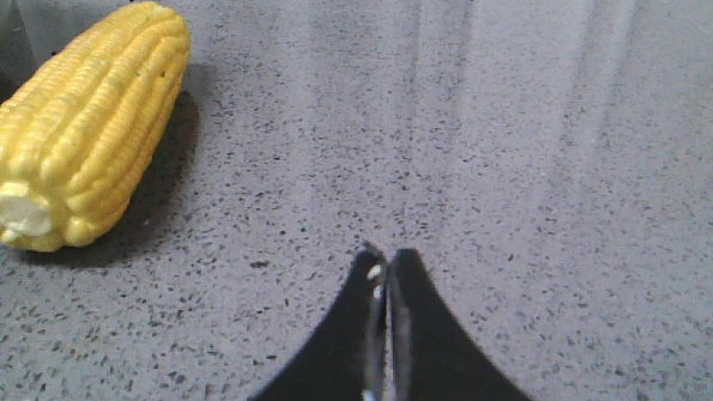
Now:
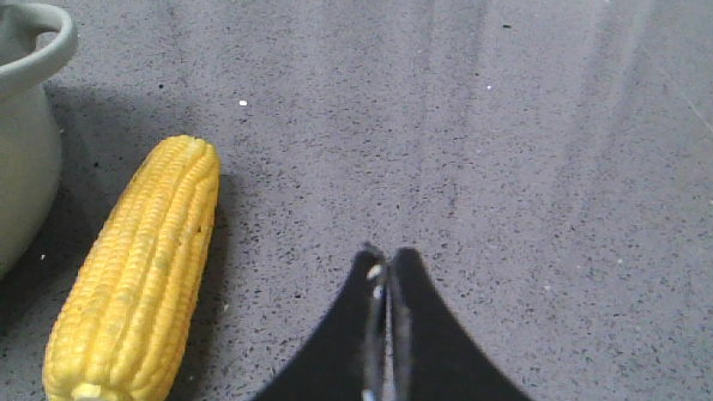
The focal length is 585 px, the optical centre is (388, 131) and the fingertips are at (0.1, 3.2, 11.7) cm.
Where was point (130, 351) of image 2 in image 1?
[67, 145]
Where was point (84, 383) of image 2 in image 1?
[8, 181]
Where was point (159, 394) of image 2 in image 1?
[104, 209]
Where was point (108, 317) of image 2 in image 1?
[43, 112]
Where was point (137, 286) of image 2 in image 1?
[83, 94]
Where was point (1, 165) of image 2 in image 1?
out of view
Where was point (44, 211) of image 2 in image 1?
out of view
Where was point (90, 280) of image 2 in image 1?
[26, 89]
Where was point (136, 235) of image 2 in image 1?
[86, 57]
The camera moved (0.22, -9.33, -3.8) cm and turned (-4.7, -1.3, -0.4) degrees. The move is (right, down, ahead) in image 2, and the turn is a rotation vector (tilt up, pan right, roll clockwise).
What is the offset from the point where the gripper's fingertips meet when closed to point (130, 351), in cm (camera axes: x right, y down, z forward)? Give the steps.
In image 1: (67, 145)
Lens distortion: small
Corrected for the turn = (67, 145) rotated by (4.7, 1.3, 0.4) degrees = (84, 95)
Shift in y = 95 - 351 = -256 px
Pixels from centre = 95 - 131 = -36 px
Depth = (focal length * move down - pixels from centre * move ahead) / shift = (585 * (-9.33) - (-36) * (-3.8)) / (-256) = (-5458.05 - 136.8) / (-256) = -5594.85 / (-256) = 21.9 cm
Right of the camera = (x - centre x) * depth / focal length = (130 - 388) * 21.9 / 585 = -9.7 cm
Down from the camera = (y - centre y) * depth / focal length = (351 - 131) * 21.9 / 585 = 8.2 cm
Offset = (right, down, depth) - fingertips = (-9.7, 8.2, 21.9) - (0.1, 3.2, 11.7) = (-9.8, 5.0, 10.2) cm
Is that point where the fingertips would close? no
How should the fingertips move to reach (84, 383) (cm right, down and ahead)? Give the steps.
In image 1: (8, 181)
Lens distortion: small
Corrected for the turn = (8, 181) rotated by (4.7, 1.3, 0.4) degrees = (28, 130)
Shift in y = 130 - 383 = -253 px
Pixels from centre = 130 - 131 = -1 px
Depth = (focal length * move down - pixels from centre * move ahead) / shift = (585 * (-9.33) - (-1) * (-3.8)) / (-253) = (-5458.05 - 3.8) / (-253) = -5461.85 / (-253) = 21.6 cm
Right of the camera ~ -11.1 cm
Down from the camera ~ 9.2 cm
Offset = (right, down, depth) - fingertips = (-11.1, 9.2, 21.6) - (0.1, 3.2, 11.7) = (-11.2, 6.0, 9.9) cm
Is that point where the fingertips would close? no
